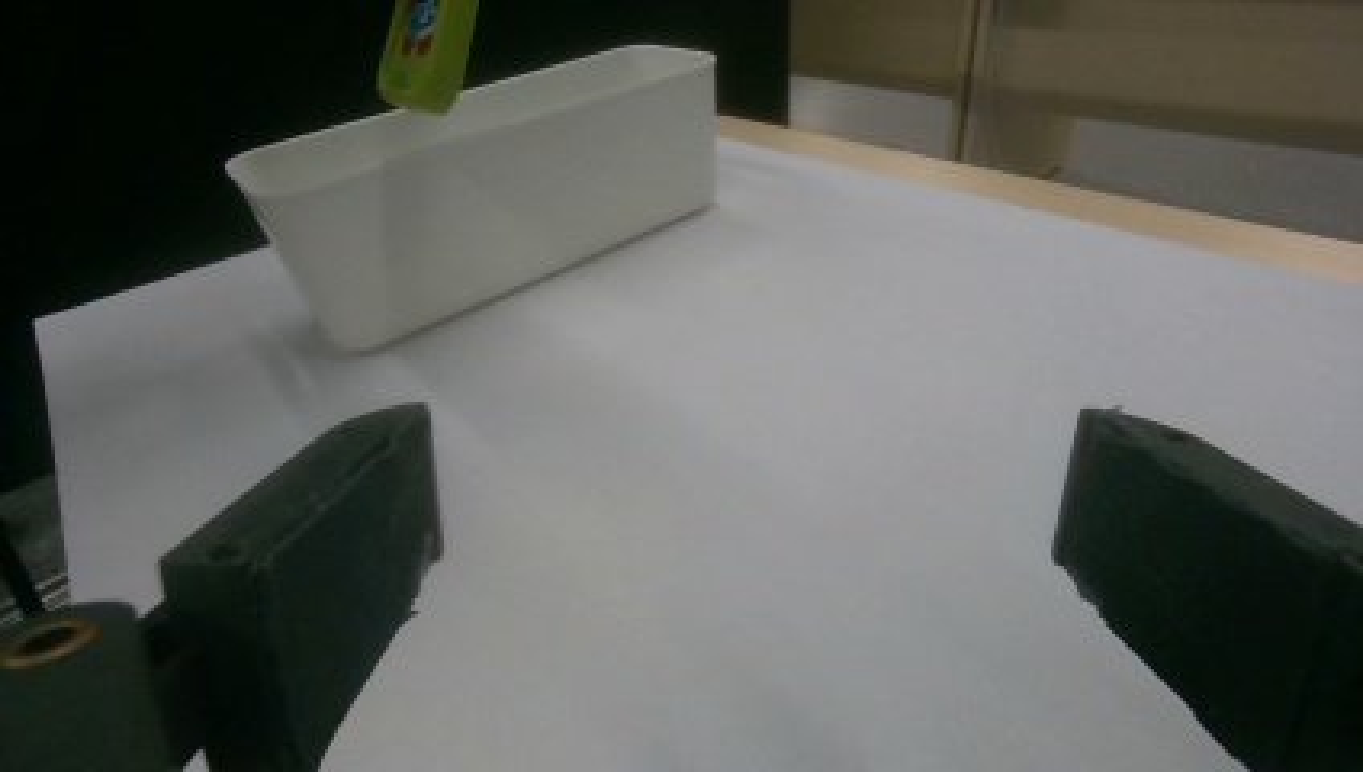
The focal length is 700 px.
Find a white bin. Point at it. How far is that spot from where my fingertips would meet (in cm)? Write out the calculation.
Where the fingertips would meet: pixel (736, 425), depth: about 11.2 cm
White bin: pixel (422, 210), depth: about 35.3 cm
Ahead = object depth - fingertip depth = 35.3 - 11.2 = 24.1 cm
Right of the fingertips: about -13.9 cm
Down from the fingertips: about -9.5 cm
Straight-line distance = sqrt(ahead^2 + right^2 + down^2) = sqrt(24.1^2 + (-13.9)^2 + (-9.5)^2) = 29.4 cm
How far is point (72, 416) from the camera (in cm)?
35.6
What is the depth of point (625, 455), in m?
0.289
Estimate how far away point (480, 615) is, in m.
0.233
